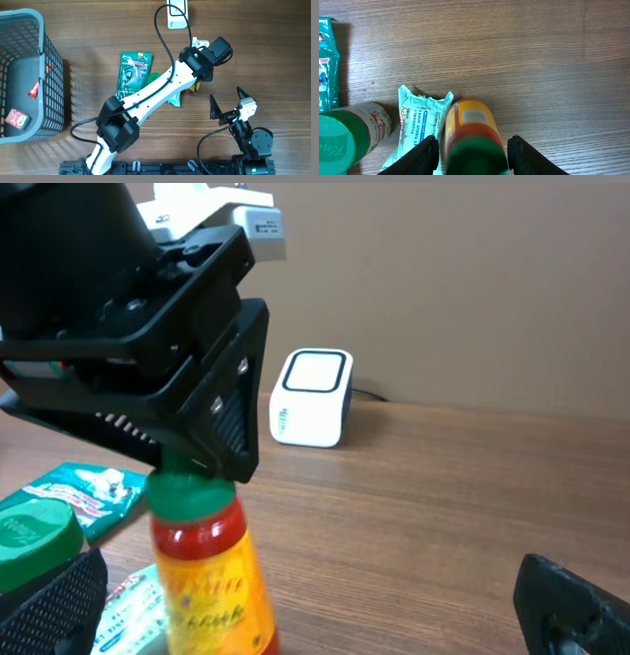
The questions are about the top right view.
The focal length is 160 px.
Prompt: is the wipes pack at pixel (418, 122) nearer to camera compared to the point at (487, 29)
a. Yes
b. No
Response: a

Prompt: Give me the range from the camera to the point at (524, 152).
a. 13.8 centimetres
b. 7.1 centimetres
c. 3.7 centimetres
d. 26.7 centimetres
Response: b

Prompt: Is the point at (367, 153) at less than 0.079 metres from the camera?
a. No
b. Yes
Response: a

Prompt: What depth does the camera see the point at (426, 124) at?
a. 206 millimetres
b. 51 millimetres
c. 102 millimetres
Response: a

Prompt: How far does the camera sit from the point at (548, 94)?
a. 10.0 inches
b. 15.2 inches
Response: a

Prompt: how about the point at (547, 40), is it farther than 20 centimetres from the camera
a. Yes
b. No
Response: a

